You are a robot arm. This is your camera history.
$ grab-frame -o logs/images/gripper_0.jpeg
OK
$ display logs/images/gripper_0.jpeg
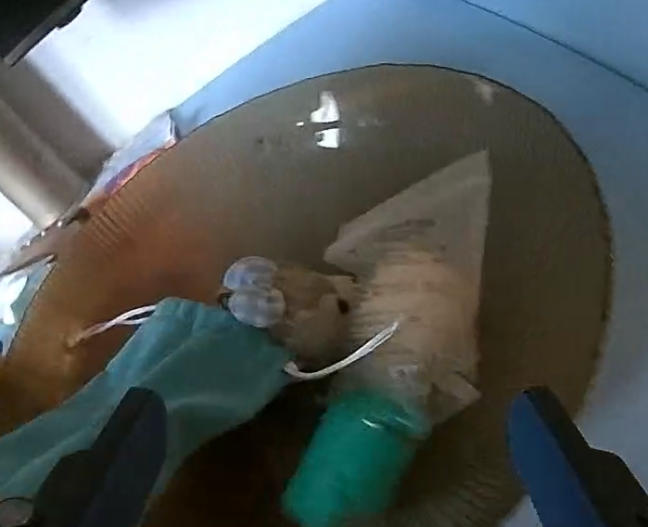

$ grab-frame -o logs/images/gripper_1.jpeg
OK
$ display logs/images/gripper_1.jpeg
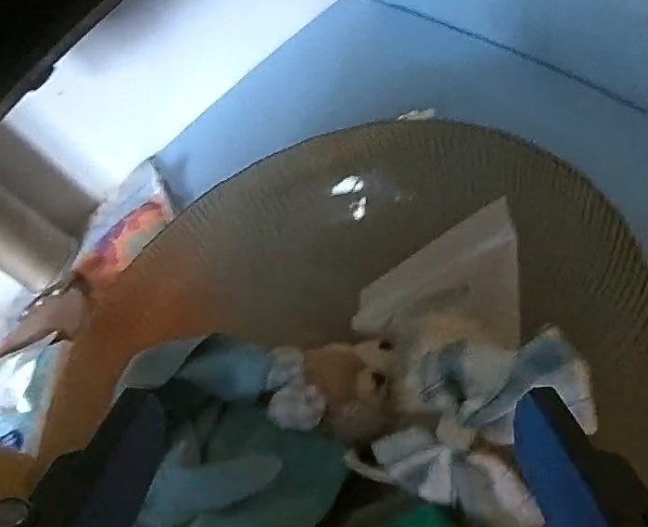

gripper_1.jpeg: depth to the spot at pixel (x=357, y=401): 231 mm
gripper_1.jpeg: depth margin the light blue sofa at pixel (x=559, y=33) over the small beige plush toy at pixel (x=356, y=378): 62 mm
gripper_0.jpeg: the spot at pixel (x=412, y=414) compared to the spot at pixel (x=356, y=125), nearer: The spot at pixel (x=412, y=414)
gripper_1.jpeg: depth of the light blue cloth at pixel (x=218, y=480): 211 mm
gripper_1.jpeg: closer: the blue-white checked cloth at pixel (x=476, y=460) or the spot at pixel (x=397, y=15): The blue-white checked cloth at pixel (x=476, y=460)
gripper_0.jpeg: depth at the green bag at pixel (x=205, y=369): 219 mm
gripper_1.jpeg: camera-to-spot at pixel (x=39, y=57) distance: 361 mm
